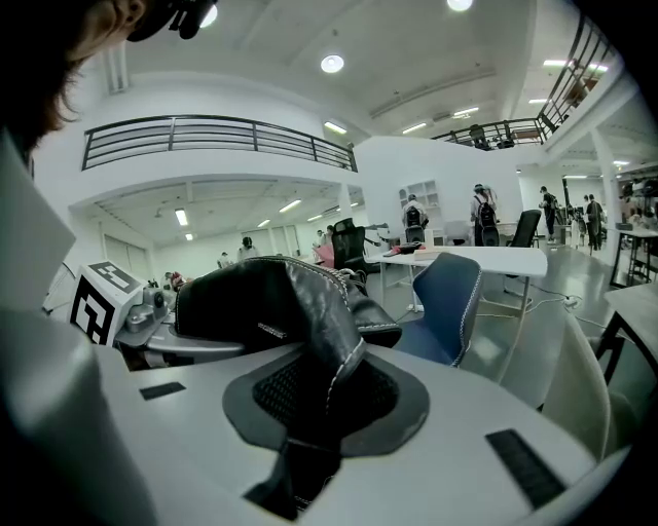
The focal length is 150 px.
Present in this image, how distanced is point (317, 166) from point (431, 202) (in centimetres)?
261.8

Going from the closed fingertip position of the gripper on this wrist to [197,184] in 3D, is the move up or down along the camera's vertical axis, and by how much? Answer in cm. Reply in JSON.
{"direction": "up", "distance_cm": 143.7}

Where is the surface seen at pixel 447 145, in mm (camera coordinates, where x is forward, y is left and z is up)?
(2394, -2536, 2571)

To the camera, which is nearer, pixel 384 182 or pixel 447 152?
pixel 447 152

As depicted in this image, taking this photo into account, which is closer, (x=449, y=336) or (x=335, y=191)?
(x=449, y=336)

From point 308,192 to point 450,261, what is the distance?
4.343m

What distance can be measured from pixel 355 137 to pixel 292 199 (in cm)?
339.9

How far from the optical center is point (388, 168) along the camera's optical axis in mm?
3434

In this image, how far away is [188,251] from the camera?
4030 millimetres

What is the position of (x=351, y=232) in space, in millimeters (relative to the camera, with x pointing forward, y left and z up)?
(1799, -243, 368)

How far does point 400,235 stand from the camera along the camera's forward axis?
355.8cm

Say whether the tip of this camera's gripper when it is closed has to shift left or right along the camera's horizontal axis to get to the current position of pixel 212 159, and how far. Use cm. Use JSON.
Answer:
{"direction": "left", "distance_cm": 172.4}

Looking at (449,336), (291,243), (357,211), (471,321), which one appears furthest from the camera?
(291,243)

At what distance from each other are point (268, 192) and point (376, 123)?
5066mm

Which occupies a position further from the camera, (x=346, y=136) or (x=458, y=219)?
(x=346, y=136)

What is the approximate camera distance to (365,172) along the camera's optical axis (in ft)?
12.785

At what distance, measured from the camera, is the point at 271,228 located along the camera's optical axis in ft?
18.224

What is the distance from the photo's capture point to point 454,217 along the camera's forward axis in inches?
104.96

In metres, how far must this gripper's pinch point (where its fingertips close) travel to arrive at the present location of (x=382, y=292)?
1.303

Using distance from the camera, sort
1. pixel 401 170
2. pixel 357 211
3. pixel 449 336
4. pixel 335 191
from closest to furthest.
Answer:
pixel 449 336
pixel 401 170
pixel 335 191
pixel 357 211

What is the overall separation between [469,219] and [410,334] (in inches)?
127.20

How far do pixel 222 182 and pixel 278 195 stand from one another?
1589 millimetres

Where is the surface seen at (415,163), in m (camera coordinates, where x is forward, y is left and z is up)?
(2.949, -1.960, 2.303)

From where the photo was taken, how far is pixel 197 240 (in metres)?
4.218

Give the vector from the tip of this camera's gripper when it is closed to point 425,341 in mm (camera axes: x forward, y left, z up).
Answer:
(528, -461, -320)

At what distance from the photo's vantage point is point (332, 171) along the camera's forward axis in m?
3.375

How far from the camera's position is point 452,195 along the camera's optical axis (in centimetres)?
259.5
